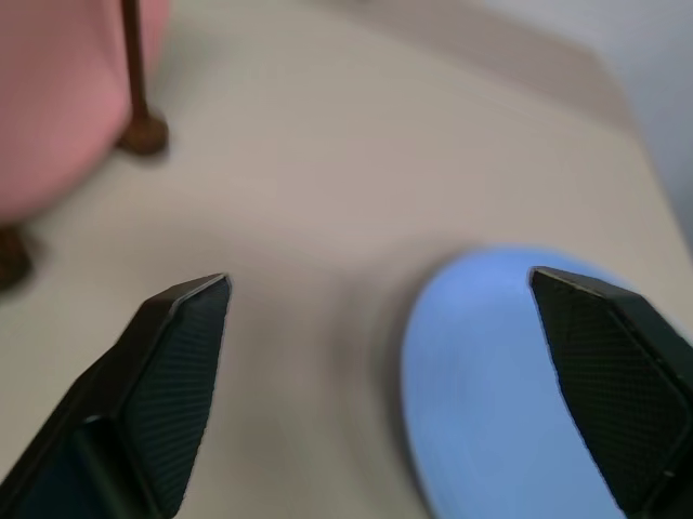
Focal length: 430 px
### Depth to the surface at x=380, y=401, please. I need it in millimetres. Roughly is fine. Leave out the unit.
198

### What distance is the surface at x=188, y=385 from the camera at? I need it in millimetres. Roughly is fine. Leave out the unit.
75

### Which is nearest the camera out of the surface at x=381, y=498 and the surface at x=178, y=356?
surface at x=178, y=356

### What's the z-distance of the surface at x=586, y=410 from the camera? I need it in millimetres. Roughly is fine. Leave out the unit.
80

### i need the depth for the surface at x=60, y=265
I need it in millimetres. Roughly is fine. Leave out the unit.
189

### Tell me the distance between the camera and the surface at x=558, y=346. I need it in millimetres. Roughly is fine. Leave out the unit.
90

